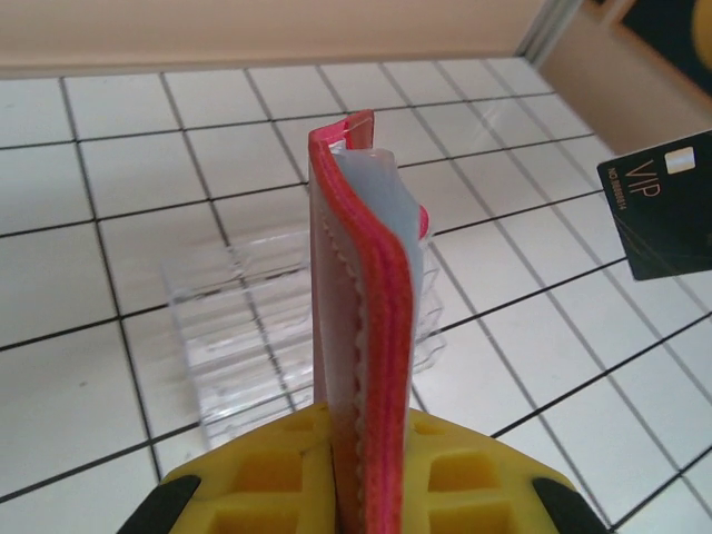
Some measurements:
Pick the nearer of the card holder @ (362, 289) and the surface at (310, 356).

The card holder @ (362, 289).

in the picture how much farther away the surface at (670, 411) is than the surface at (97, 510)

15.5 cm.

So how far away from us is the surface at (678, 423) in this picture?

42.0 cm.

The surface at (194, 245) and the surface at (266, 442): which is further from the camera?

The surface at (194, 245).

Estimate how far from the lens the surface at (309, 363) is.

36.0 cm.

